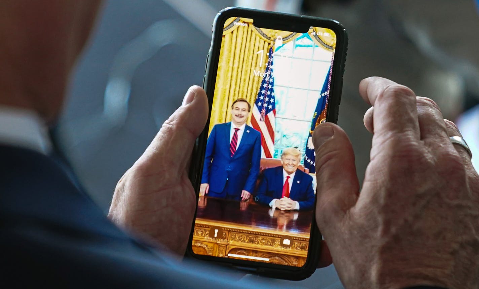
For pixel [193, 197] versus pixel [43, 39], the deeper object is pixel [193, 197].
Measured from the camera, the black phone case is 386 mm away.
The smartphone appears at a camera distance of 392 mm.
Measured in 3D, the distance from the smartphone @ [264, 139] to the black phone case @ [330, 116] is 40 mm.
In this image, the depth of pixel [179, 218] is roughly 382 mm.
